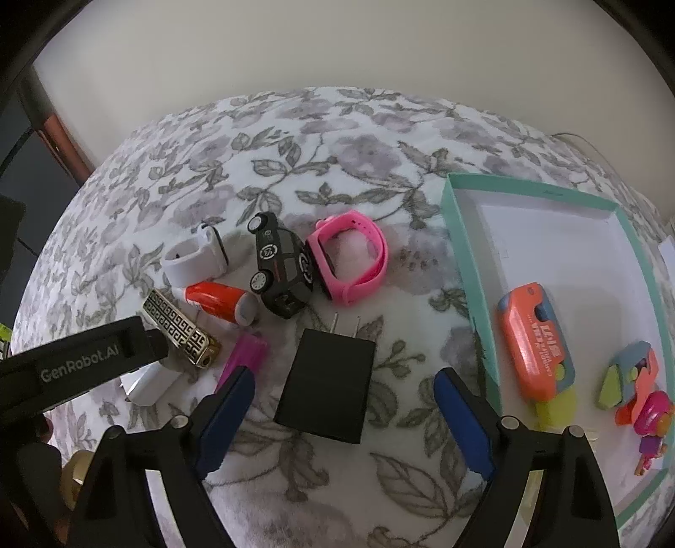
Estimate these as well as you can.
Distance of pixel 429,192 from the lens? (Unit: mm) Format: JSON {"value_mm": 191}
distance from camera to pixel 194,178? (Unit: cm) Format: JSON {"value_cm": 24.1}
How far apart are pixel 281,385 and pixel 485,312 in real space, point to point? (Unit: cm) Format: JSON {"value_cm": 11.9}
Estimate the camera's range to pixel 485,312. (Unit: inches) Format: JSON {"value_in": 4.6}
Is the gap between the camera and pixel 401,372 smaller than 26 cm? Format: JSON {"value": true}
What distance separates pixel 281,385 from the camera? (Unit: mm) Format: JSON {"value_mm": 142}
